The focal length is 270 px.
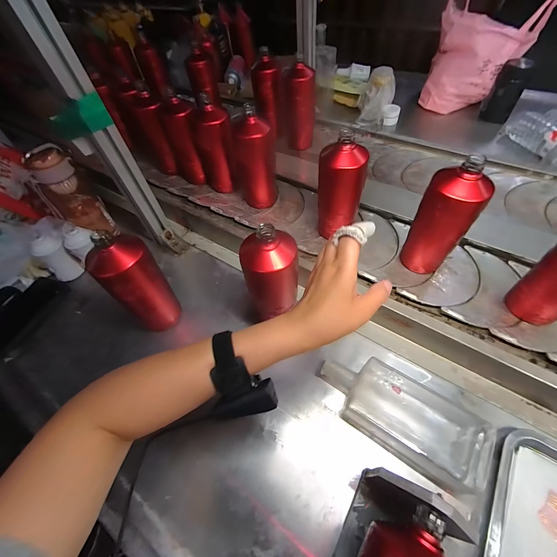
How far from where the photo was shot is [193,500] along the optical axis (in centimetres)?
36.7

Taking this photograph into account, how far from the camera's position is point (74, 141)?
0.461 meters

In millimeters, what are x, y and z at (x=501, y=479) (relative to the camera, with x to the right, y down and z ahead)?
(284, 255, 346)

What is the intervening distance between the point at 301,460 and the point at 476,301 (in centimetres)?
39.7

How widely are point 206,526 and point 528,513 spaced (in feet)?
1.307

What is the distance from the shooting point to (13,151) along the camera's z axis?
2.185 ft

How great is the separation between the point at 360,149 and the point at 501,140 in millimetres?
633

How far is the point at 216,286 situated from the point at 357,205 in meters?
0.328

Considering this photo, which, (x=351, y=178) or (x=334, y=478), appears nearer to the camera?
(x=334, y=478)

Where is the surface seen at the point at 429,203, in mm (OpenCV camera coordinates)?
(235, -117, 422)

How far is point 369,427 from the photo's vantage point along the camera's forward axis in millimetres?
371

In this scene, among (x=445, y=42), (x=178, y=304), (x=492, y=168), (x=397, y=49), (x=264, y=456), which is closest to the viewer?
(x=264, y=456)

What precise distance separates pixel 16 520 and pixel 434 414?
43.0cm

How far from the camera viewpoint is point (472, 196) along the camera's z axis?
0.382 m

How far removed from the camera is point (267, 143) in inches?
22.40

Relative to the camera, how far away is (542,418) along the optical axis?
421 mm

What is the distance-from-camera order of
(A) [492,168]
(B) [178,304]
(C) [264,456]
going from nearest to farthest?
1. (C) [264,456]
2. (B) [178,304]
3. (A) [492,168]

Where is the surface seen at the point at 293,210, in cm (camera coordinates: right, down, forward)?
(3.6, -16.5, 65.6)

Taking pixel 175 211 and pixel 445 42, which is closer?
pixel 175 211

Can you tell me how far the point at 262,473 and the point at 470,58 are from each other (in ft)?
3.726

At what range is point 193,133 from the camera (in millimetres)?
642

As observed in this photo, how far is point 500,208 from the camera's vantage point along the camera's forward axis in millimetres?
604
